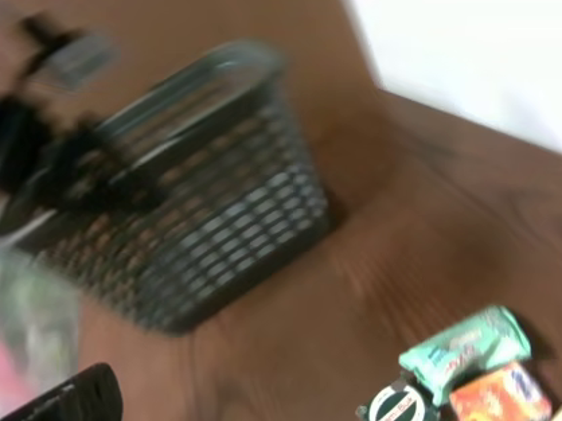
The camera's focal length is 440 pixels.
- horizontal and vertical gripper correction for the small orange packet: 14.7 cm right, then 22.3 cm down
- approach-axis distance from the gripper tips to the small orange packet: 21.2 cm
